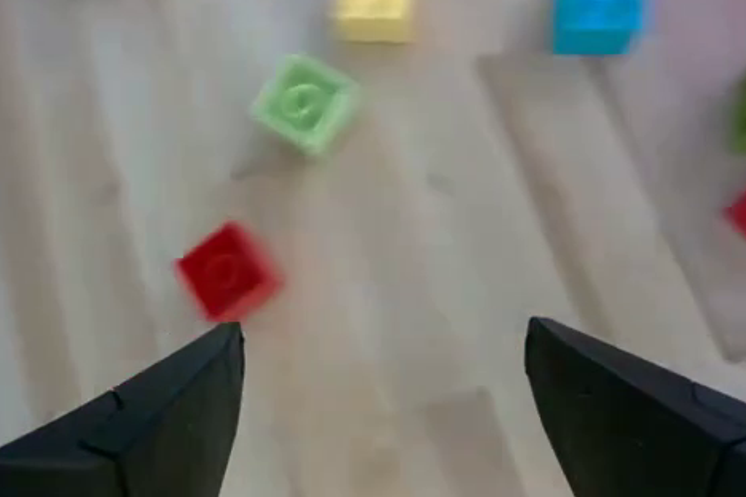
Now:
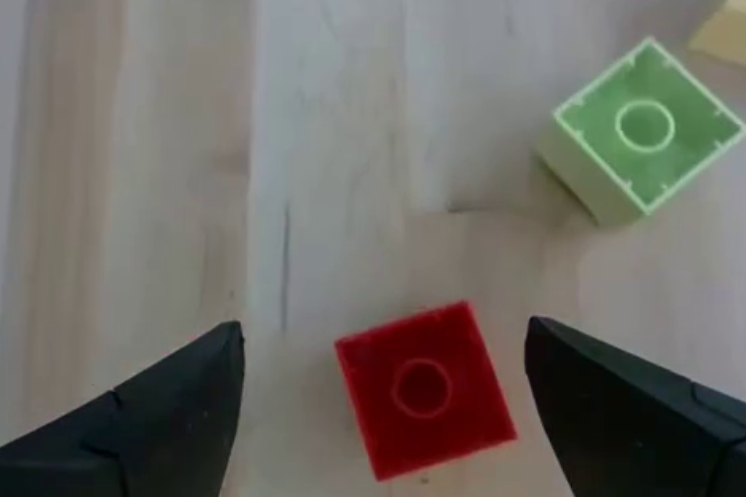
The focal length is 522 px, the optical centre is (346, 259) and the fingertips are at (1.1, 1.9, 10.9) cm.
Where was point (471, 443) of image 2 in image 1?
[251, 288]
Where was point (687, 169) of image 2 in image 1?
[328, 115]
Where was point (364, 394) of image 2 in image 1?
[196, 284]
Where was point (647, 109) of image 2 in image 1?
[304, 89]
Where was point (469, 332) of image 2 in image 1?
[236, 236]
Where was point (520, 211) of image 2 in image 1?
[269, 167]
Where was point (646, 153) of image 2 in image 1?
[306, 113]
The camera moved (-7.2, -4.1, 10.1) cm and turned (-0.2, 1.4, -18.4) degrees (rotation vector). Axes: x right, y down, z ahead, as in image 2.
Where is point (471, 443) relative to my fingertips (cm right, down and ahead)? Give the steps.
Match in image 1: (251, 288)
Lens distortion: small
Without the rotation = (251, 288) rotated by (0.2, -1.4, 18.4) degrees = (234, 253)
Parallax in x = 234 - 471 = -237 px
Pixels from centre = 234 - 346 = -112 px
Depth = (focal length · move right - pixels from centre · move ahead) / parallax = (522 · (-7.2) - (-112) · 10.1) / (-237) = (-3758.4 - (-1131.2)) / (-237) = -2627.2 / (-237) = 11.1 cm
Right of the camera = (x - centre x) · depth / focal length = (471 - 346) · 11.1 / 522 = 2.7 cm
Down from the camera = (y - centre y) · depth / focal length = (443 - 259) · 11.1 / 522 = 3.9 cm
Offset = (right, down, depth) - fingertips = (2.7, 3.9, 11.1) - (1.1, 1.9, 10.9) = (1.6, 2.0, 0.2) cm
Between the fingers? no
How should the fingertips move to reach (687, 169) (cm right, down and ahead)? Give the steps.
Match in image 1: (328, 115)
Lens distortion: small
Without the rotation = (328, 115) rotated by (0.2, -1.4, 18.4) degrees = (362, 113)
Parallax in x = 362 - 687 = -325 px
Pixels from centre = 362 - 346 = 16 px
Depth = (focal length · move right - pixels from centre · move ahead) / parallax = (522 · (-7.2) - 16 · 10.1) / (-325) = (-3758.4 - 161.6) / (-325) = -3920 / (-325) = 12.1 cm
Right of the camera = (x - centre x) · depth / focal length = (687 - 346) · 12.1 / 522 = 7.9 cm
Down from the camera = (y - centre y) · depth / focal length = (169 - 259) · 12.1 / 522 = -2.1 cm
Offset = (right, down, depth) - fingertips = (7.9, -2.1, 12.1) - (1.1, 1.9, 10.9) = (6.8, -4.0, 1.2) cm
Between the fingers? no
